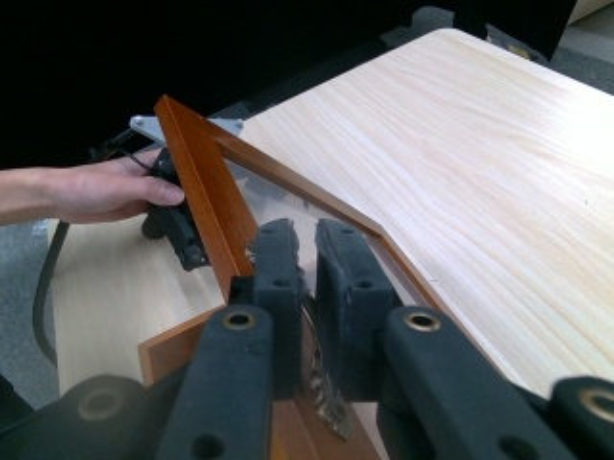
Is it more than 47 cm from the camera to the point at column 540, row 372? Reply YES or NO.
NO

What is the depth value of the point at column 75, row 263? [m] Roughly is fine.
0.43 m

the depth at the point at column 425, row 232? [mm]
382 mm

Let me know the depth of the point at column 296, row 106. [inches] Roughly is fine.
21 in

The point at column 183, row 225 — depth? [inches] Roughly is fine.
13 in

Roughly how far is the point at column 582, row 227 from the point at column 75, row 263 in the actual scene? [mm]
483 mm

